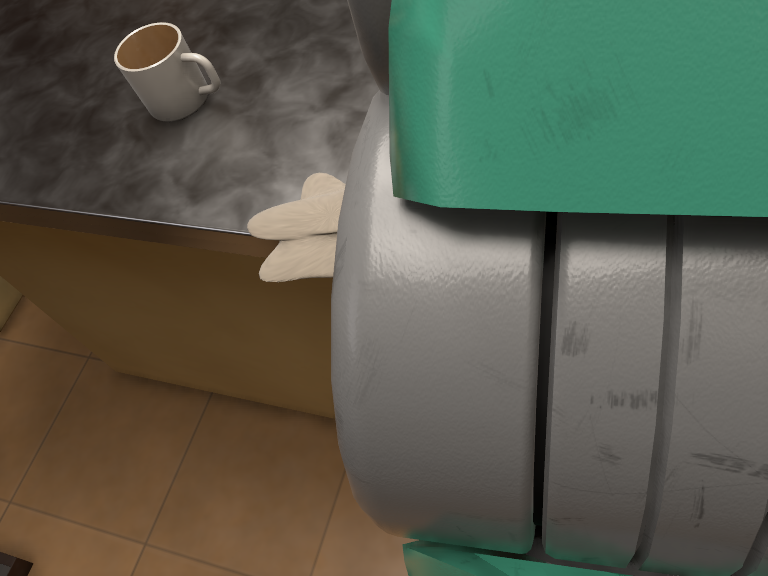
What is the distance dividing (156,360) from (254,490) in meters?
0.36

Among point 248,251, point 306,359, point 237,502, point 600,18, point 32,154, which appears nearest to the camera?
point 600,18

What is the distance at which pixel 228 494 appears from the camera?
1539 mm

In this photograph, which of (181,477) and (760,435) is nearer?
(760,435)

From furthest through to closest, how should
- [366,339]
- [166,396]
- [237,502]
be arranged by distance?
[166,396]
[237,502]
[366,339]

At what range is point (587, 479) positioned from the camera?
0.10 meters

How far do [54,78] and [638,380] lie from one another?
3.754 ft

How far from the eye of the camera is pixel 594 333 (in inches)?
3.51

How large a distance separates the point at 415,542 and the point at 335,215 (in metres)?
0.65

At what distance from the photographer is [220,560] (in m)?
1.47

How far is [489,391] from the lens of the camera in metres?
0.09

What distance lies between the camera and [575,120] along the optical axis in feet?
0.26

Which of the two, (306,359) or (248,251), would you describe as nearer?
(248,251)

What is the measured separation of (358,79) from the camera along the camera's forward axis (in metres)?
0.91

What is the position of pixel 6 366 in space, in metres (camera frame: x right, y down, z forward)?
(-0.987, 0.205, 1.864)

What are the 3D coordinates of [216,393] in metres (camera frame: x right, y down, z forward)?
(-0.395, 0.249, 1.682)

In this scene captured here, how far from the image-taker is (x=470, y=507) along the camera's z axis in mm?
105

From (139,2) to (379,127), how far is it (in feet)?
3.81

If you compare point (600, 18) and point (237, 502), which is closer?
point (600, 18)

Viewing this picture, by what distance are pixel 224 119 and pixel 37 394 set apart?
119.8 cm

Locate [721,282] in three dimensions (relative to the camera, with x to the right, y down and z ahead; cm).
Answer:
(4.1, -0.1, 8.6)

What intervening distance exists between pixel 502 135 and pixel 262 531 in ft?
4.97

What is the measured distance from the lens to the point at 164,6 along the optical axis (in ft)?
3.60
